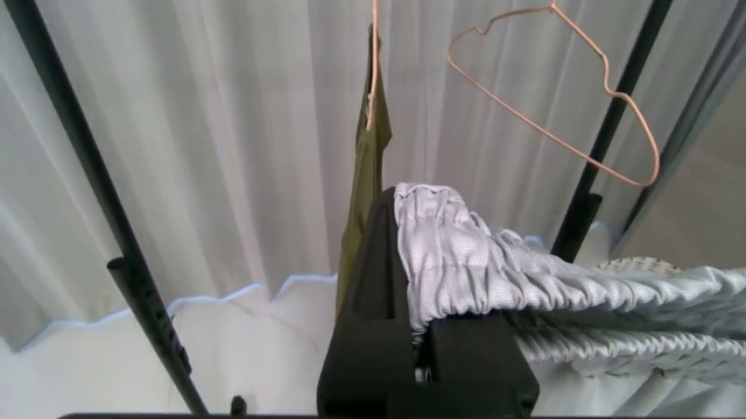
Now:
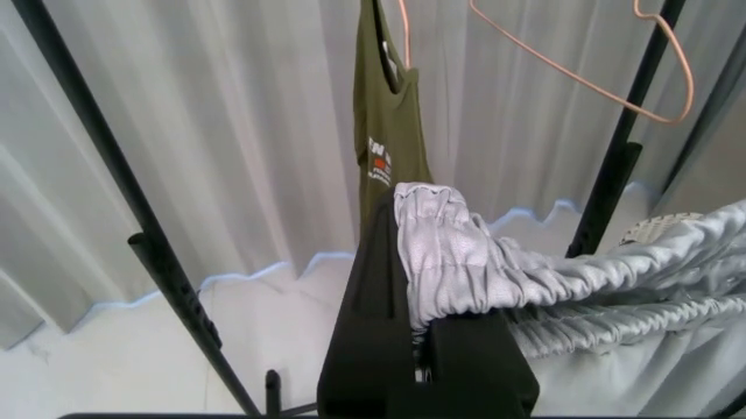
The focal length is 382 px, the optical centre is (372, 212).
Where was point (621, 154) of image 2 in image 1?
[584, 203]
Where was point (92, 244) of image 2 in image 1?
[57, 259]
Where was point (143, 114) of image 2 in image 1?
[126, 131]
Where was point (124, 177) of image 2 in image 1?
[111, 202]
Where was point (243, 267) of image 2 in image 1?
[215, 289]
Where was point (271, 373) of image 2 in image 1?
[237, 399]
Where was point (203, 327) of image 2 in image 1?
[174, 353]
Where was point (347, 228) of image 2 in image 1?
[323, 254]
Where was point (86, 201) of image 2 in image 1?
[56, 215]
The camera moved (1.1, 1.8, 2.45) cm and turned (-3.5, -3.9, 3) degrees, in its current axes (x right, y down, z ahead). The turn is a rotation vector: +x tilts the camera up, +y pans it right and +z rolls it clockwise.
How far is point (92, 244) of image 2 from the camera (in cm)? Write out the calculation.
Same point in image 1: (57, 259)
Lens distortion: too large to triangulate
Estimated depth: about 117.9 cm
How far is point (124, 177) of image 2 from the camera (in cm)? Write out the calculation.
Same point in image 1: (111, 202)
Lens distortion: small
With the camera's turn undone = (111, 202) rotated by (3.5, 3.9, -3) degrees = (146, 192)
Parallax in x = 146 - 124 = 22 px
Pixels from centre = 146 - 372 = -226 px
Depth = (focal length * move right - pixels from centre * move ahead) / parallax = (382 * 1.1 - (-226) * 2.45) / 22 = (420.2 - (-553.7)) / 22 = 973.9 / 22 = 44.3 cm
